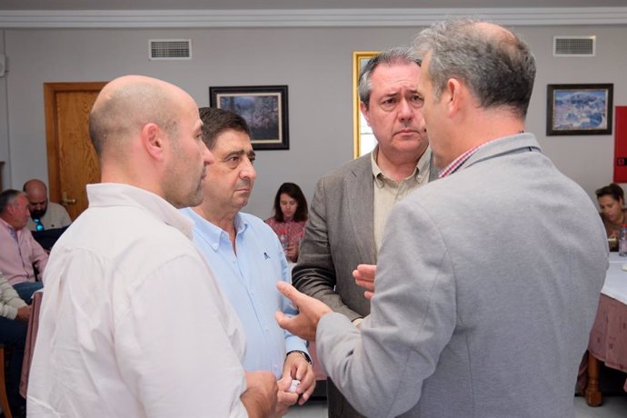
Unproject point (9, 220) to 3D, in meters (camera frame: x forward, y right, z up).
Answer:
(4.74, -2.57, -0.10)

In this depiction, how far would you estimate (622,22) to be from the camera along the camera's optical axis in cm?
684

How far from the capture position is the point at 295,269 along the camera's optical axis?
6.06ft

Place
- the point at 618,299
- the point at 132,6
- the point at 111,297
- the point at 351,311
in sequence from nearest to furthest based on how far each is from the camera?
1. the point at 111,297
2. the point at 351,311
3. the point at 618,299
4. the point at 132,6

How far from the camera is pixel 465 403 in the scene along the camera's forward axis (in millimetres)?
972

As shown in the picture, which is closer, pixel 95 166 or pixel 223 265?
pixel 223 265

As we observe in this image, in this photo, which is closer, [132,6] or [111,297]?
[111,297]

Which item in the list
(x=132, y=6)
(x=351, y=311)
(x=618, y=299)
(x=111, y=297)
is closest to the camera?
(x=111, y=297)

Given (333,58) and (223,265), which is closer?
(223,265)

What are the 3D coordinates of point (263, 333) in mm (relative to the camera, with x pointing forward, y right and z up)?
(1624, -146, -362)

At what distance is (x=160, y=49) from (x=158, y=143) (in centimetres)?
613

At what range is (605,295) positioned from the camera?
11.1 ft

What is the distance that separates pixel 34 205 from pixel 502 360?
596cm

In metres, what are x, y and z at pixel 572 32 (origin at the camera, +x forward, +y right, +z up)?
(6.95, 3.21, 2.19)

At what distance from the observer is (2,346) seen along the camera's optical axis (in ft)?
12.0

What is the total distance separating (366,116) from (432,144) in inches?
28.9

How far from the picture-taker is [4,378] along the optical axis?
3.56m

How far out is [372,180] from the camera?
1.76 meters

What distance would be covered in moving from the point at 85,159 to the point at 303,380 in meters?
5.98

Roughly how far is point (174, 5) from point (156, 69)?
0.81 m

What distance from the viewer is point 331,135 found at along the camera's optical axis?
691cm

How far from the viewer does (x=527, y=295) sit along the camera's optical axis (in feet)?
3.09

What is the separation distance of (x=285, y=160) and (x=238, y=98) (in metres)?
0.94
